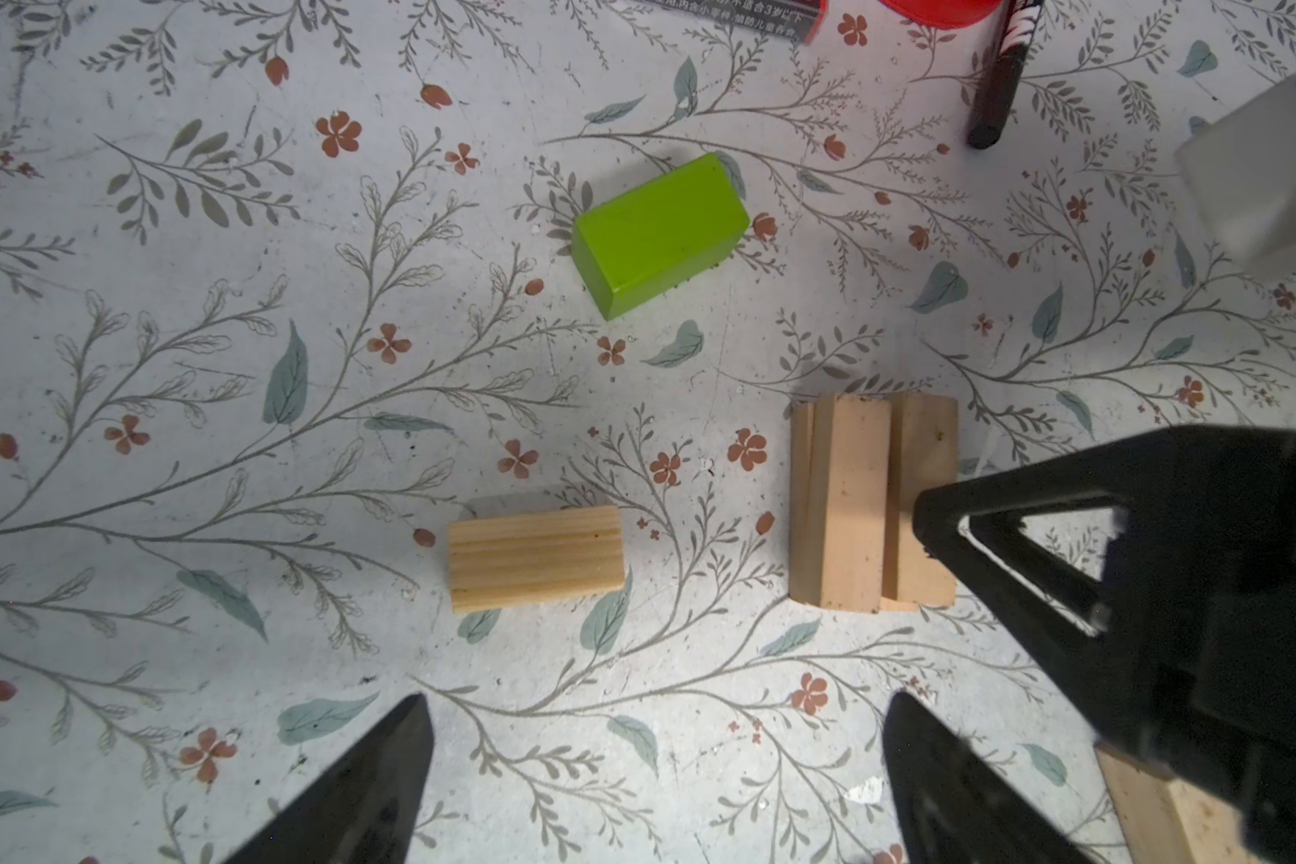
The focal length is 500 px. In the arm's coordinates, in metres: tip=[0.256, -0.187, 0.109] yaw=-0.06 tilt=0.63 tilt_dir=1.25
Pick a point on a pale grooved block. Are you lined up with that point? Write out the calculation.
Pale grooved block: pixel (531, 558)
Spot straight below the gripper: (605, 622)
Gap right in the image: about -0.028 m
Gap up in the image: about 0.024 m
Image right, in the arm's axes = (cos(yaw), sin(yaw)) = (cos(-0.06), sin(-0.06)) = (0.998, -0.060)
Image up, in the arm's axes = (-sin(yaw), cos(yaw)) = (0.060, 0.998)
Move = gap right * image right + gap up * image up = -0.028 * (0.998, -0.060) + 0.024 * (0.060, 0.998) = (-0.027, 0.026) m
Goal = tip + move = (0.256, -0.187) + (-0.027, 0.026) = (0.229, -0.161) m
Distance to move = sqrt((-0.027)^2 + 0.026^2) = 0.037 m
Lined up (within 0.02 m)? 0.037 >= 0.02, so no
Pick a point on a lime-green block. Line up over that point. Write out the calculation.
Lime-green block: pixel (663, 230)
Spot straight below the gripper: (605, 622)
Gap right in the image: about 0.018 m
Gap up in the image: about 0.134 m
Image right, in the arm's axes = (cos(yaw), sin(yaw)) = (cos(-0.06), sin(-0.06)) = (0.998, -0.060)
Image up, in the arm's axes = (-sin(yaw), cos(yaw)) = (0.060, 0.998)
Move = gap right * image right + gap up * image up = 0.018 * (0.998, -0.060) + 0.134 * (0.060, 0.998) = (0.026, 0.133) m
Goal = tip + move = (0.256, -0.187) + (0.026, 0.133) = (0.282, -0.054) m
Distance to move = sqrt(0.026^2 + 0.133^2) = 0.136 m
Lined up already (within 0.02 m)? 0.136 >= 0.02, so no
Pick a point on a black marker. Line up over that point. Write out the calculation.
Black marker: pixel (1020, 44)
Spot straight below the gripper: (605, 622)
Gap right in the image: about 0.196 m
Gap up in the image: about 0.247 m
Image right, in the arm's axes = (cos(yaw), sin(yaw)) = (cos(-0.06), sin(-0.06)) = (0.998, -0.060)
Image up, in the arm's axes = (-sin(yaw), cos(yaw)) = (0.060, 0.998)
Move = gap right * image right + gap up * image up = 0.196 * (0.998, -0.060) + 0.247 * (0.060, 0.998) = (0.210, 0.235) m
Goal = tip + move = (0.256, -0.187) + (0.210, 0.235) = (0.466, 0.048) m
Distance to move = sqrt(0.210^2 + 0.235^2) = 0.315 m
Lined up already (within 0.02 m)? 0.315 >= 0.02, so no
